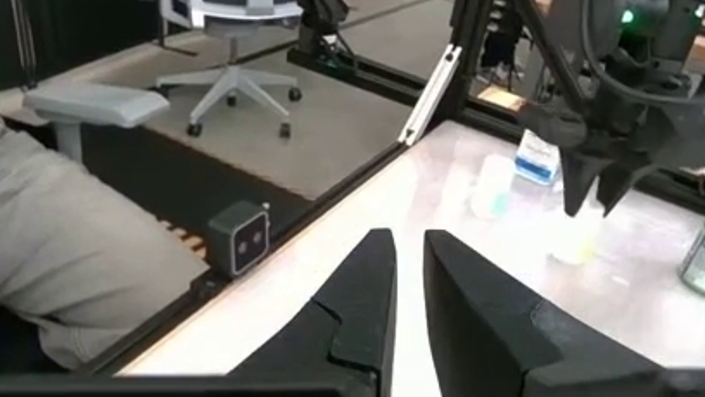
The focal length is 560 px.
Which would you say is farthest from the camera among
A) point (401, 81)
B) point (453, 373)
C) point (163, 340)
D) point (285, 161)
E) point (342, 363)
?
point (285, 161)

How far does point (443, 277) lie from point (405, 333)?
0.354 metres

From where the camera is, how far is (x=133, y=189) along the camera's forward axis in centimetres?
213.0

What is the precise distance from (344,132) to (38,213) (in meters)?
2.253

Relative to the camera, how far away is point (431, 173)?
64.9cm

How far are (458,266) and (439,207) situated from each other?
50.6 cm

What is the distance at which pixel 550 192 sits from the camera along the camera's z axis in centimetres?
65.4

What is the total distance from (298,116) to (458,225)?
236.2 centimetres

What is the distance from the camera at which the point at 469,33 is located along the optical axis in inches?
28.84

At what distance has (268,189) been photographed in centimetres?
226.0

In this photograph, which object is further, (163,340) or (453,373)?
(163,340)

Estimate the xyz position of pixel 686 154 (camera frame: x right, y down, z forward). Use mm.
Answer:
(256, -34, 418)

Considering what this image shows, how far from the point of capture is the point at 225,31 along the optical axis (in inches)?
92.27

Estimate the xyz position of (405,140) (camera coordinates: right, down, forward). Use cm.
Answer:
(6.7, -7.4, 70.7)

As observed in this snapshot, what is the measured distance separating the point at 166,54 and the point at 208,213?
1.627 m

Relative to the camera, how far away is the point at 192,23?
2.268 meters

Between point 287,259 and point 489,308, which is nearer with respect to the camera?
point 489,308

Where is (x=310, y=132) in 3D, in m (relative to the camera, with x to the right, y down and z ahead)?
(-0.202, -0.326, 2.728)

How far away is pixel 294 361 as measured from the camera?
0.202 feet

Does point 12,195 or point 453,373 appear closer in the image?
point 453,373

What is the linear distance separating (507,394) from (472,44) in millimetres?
723

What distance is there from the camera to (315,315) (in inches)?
2.88

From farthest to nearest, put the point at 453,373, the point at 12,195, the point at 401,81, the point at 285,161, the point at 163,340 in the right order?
the point at 285,161 → the point at 401,81 → the point at 12,195 → the point at 163,340 → the point at 453,373
